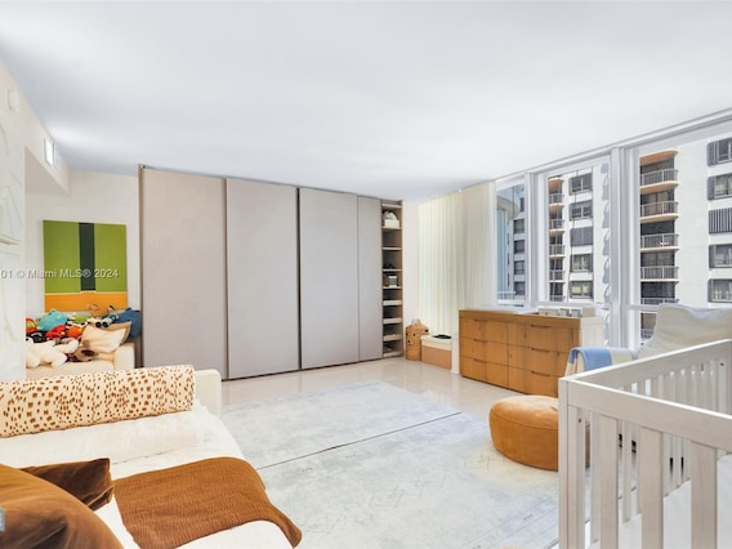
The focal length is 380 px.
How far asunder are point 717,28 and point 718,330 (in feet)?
5.54

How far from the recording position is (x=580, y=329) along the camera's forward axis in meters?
3.38

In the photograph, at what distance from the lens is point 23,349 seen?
8.10ft

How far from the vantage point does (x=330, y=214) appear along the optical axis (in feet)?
16.8

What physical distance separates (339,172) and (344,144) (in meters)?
0.86

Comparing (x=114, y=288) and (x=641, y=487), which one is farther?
(x=114, y=288)

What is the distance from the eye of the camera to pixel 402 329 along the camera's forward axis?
5.89 meters

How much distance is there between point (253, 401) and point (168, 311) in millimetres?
1380

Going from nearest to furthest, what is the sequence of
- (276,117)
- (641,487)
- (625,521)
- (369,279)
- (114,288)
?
(641,487) < (625,521) < (276,117) < (114,288) < (369,279)

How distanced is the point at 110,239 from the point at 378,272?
3.30 metres

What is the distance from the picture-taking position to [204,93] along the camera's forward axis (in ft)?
8.25

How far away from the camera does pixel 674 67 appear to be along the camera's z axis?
7.27ft

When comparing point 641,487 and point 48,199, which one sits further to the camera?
point 48,199

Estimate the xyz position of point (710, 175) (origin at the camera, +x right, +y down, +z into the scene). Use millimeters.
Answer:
(2758, -790, 3078)

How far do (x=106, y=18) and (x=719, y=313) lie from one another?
12.5 ft

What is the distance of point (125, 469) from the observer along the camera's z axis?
1434 millimetres

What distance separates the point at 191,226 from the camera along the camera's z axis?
13.9ft

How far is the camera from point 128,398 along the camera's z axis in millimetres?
1714

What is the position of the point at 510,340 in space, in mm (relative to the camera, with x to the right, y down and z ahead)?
(1497, 684, 3971)

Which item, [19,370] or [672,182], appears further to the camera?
[672,182]

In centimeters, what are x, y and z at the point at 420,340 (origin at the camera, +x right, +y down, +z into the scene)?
(78, 95, 549)

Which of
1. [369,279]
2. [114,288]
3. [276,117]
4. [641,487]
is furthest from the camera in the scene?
[369,279]

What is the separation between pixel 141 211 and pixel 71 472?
356 cm
